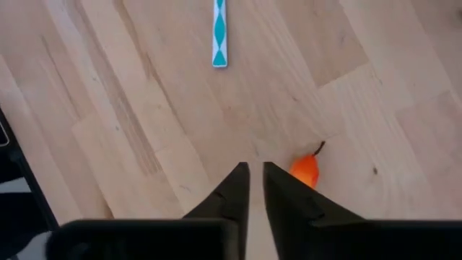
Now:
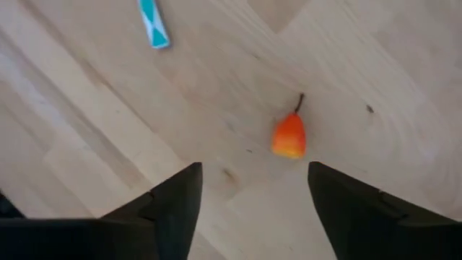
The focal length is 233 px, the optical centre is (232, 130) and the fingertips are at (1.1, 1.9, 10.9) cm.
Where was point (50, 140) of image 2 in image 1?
[86, 112]
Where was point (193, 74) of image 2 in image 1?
[237, 97]
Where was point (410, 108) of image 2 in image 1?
[408, 180]
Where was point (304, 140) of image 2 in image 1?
[316, 180]
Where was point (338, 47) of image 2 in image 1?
[364, 113]
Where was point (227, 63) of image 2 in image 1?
[270, 97]
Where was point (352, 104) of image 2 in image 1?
[362, 163]
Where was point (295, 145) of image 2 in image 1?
[309, 182]
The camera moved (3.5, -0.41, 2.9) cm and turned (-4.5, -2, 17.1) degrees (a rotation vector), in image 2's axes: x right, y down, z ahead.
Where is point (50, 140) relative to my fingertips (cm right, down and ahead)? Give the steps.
Match in image 1: (86, 112)
Lens distortion: small
Without the rotation = (86, 112) rotated by (4.5, 2, -17.1) degrees = (95, 136)
Disparity in x = 95 - 50 = 45 px
Pixels from centre = 95 - 232 = -137 px
Depth = (focal length * move right - pixels from centre * move ahead) / disparity = (233 * 3.5 - (-137) * 2.9) / 45 = (815.5 - (-397.3)) / 45 = 1212.8 / 45 = 27.0 cm
Right of the camera ≈ -21.5 cm
Down from the camera ≈ 1.1 cm
From the fingertips = (right, down, depth) - fingertips = (-21.5, 1.1, 27.0) - (1.1, 1.9, 10.9) = (-22.6, -0.8, 16.1) cm
Would closing now pinch that exact spot? no
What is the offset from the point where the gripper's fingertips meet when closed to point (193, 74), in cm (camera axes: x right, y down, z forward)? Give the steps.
Match in image 1: (237, 97)
Lens distortion: small
Without the rotation = (237, 97) rotated by (4.5, 2, -17.1) degrees = (232, 77)
Disparity in x = 232 - 193 = 39 px
Pixels from centre = 232 - 232 = 0 px
Depth = (focal length * move right - pixels from centre * move ahead) / disparity = (233 * 3.5 - 0 * 2.9) / 39 = (815.5 - 0) / 39 = 815.5 / 39 = 20.9 cm
Right of the camera = (x - centre x) * depth / focal length = (193 - 232) * 20.9 / 233 = -3.5 cm
Down from the camera = (y - centre y) * depth / focal length = (74 - 130) * 20.9 / 233 = -5.0 cm
From the fingertips = (right, down, depth) - fingertips = (-3.5, -5.0, 20.9) - (1.1, 1.9, 10.9) = (-4.6, -6.9, 10.0) cm
Would closing now pinch that exact spot? no
